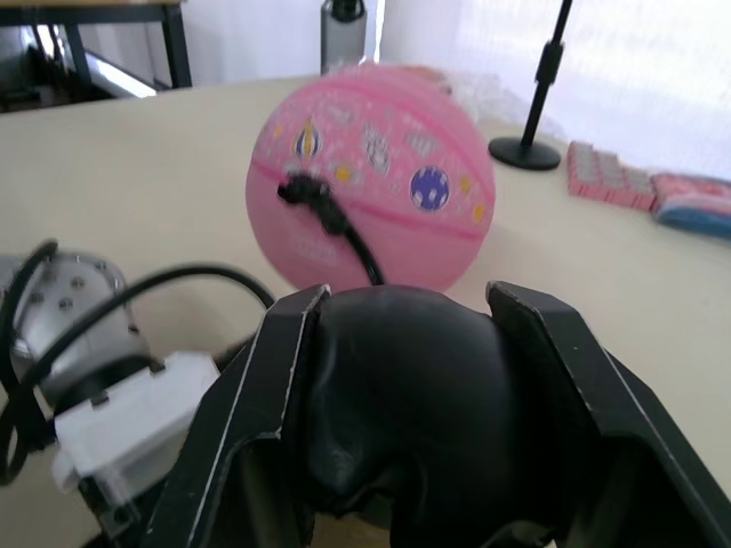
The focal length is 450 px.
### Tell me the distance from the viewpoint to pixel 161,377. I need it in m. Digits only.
0.160

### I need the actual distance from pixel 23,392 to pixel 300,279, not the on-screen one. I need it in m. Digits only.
0.148

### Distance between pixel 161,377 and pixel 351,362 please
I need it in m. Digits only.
0.120

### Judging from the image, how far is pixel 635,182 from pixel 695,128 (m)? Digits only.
0.171

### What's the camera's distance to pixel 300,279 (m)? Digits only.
0.279

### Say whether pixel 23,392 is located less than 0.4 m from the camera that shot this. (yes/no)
Yes

